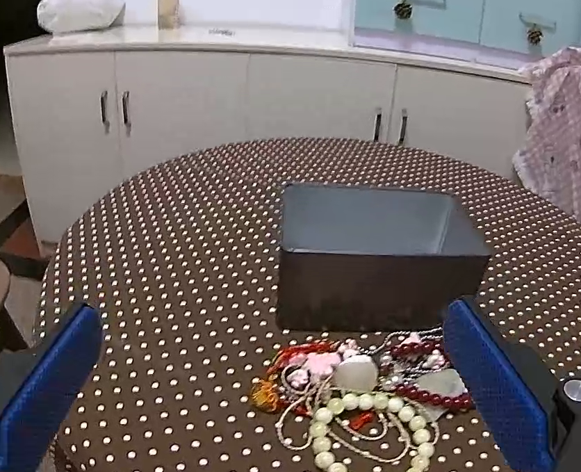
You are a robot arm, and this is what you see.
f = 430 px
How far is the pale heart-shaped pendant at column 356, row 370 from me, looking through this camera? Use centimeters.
25
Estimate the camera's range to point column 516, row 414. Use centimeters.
7
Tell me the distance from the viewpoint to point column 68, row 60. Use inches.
40
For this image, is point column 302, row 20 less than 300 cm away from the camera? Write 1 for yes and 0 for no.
1
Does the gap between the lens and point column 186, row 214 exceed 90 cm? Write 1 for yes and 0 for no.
0
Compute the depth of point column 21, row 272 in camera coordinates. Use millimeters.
1313
